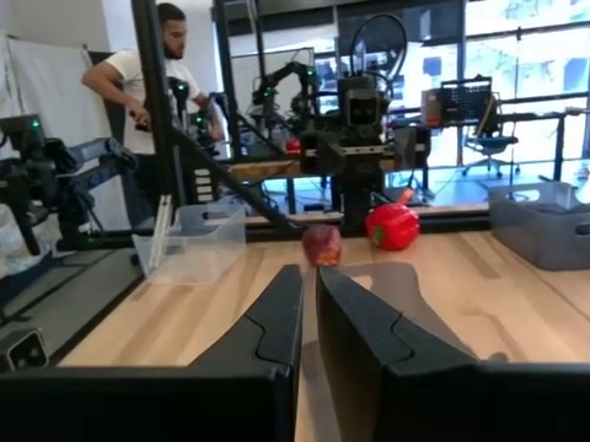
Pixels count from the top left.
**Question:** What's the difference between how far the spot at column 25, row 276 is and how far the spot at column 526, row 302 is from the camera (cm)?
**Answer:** 233.8

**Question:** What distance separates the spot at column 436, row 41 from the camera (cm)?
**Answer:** 419.1

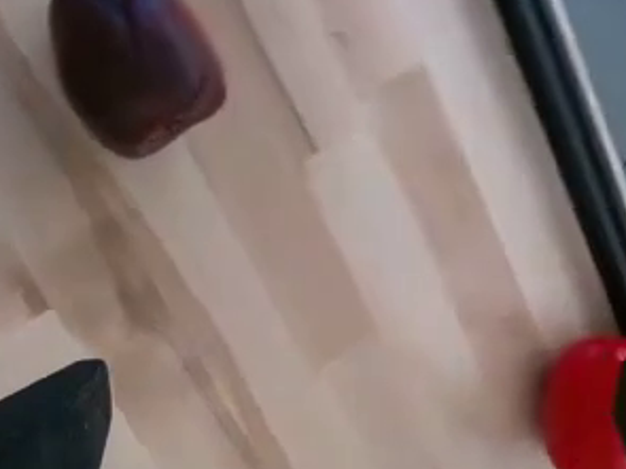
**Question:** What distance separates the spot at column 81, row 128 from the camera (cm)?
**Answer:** 31.0

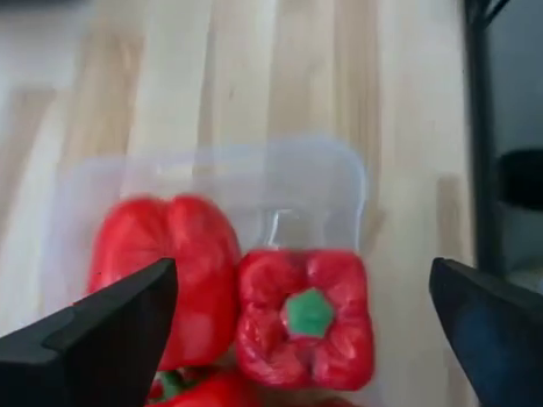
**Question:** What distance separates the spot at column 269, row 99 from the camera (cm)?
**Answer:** 26.3

